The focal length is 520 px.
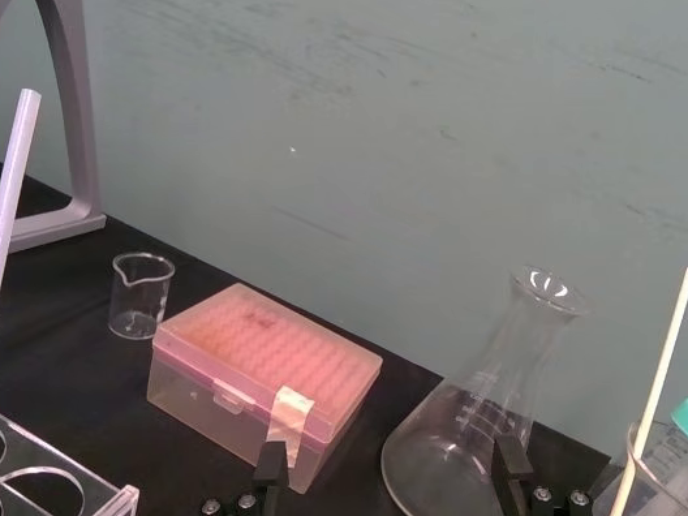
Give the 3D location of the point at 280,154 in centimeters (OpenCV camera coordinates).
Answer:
(-8.5, -14.0, 70.5)

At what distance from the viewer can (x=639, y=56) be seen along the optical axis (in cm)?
53.0

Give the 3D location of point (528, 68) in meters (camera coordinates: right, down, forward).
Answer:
(0.206, -0.212, 0.571)

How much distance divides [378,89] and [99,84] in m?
0.43

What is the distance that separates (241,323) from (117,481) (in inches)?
4.23

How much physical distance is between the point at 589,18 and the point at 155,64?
0.56 meters

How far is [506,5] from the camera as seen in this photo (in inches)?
22.13

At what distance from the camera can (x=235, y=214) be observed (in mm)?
758

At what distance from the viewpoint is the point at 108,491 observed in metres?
0.22

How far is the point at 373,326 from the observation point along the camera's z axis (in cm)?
73.1

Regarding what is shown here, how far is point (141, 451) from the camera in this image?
27.8 centimetres

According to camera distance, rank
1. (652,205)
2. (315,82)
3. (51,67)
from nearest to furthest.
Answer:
(652,205) → (315,82) → (51,67)

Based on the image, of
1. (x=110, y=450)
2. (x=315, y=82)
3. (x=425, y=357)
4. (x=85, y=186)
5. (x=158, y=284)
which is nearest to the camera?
(x=110, y=450)

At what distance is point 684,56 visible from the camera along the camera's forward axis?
0.52 m

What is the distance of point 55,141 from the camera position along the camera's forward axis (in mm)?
830

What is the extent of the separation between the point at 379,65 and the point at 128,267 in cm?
41.0

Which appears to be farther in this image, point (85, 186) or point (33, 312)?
point (85, 186)

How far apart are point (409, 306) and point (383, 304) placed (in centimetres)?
3.8

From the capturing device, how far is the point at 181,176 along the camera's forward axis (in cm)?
77.1

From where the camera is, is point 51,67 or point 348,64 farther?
point 51,67

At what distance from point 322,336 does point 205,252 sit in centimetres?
51.2

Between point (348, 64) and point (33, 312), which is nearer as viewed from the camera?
point (33, 312)

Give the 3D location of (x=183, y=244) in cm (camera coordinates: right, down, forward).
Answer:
(-25.0, -2.1, 80.8)
